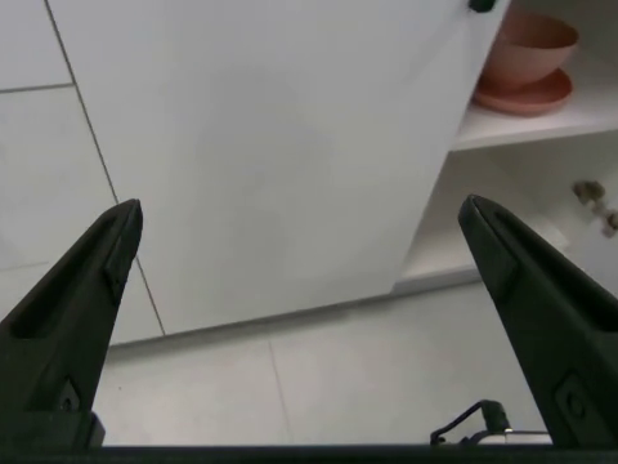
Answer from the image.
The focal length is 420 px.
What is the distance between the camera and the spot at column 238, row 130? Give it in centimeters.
40.7 centimetres
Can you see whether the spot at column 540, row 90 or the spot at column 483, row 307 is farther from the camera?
the spot at column 483, row 307
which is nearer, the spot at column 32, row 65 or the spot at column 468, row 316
the spot at column 32, row 65
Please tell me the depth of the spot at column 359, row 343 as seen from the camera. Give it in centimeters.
77.5 centimetres
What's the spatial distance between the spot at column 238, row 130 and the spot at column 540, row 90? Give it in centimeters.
43.1 centimetres
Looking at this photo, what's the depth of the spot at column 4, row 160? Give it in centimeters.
36.4 centimetres
